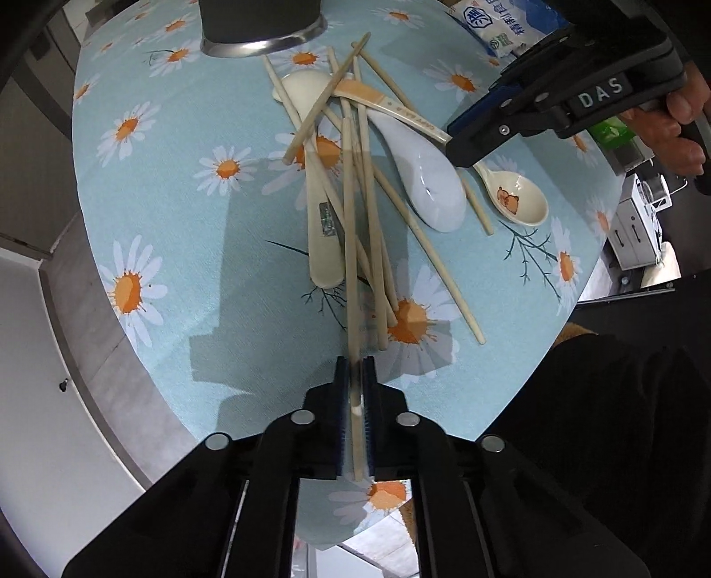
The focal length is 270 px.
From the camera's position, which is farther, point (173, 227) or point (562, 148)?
point (562, 148)

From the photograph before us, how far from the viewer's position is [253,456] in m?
0.066

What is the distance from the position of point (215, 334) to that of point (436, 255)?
4.79 inches

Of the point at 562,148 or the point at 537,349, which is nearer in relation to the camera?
the point at 537,349

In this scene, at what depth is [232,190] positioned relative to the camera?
132mm

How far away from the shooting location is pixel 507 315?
14.7 centimetres

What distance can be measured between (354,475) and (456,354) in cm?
8.5

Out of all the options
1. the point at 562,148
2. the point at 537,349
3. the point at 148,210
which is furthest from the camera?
the point at 562,148

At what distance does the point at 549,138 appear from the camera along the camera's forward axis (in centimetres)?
18.1

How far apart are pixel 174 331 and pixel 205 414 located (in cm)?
4.6

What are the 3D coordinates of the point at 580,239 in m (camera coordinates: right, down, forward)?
(0.185, -0.048, 0.169)

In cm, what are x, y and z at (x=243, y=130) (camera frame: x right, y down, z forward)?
(-7.0, -10.3, 13.7)

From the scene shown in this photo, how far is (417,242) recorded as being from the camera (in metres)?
0.144

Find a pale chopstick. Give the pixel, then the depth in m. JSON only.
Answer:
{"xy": [351, 249], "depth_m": 0.133}

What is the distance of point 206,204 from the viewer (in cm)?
12.8

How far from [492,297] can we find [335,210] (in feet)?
0.330

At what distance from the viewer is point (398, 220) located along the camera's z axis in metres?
0.144

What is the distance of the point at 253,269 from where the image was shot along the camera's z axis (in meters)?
0.129
